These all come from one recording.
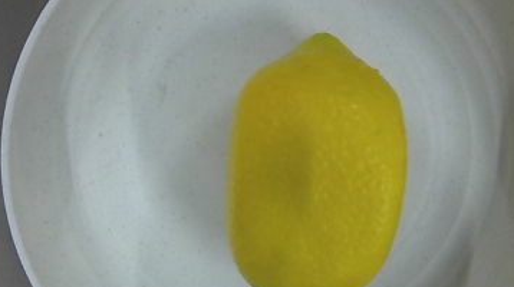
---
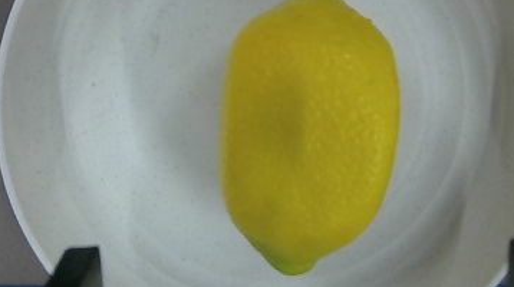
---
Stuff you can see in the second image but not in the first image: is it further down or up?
down

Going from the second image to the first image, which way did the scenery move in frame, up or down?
down

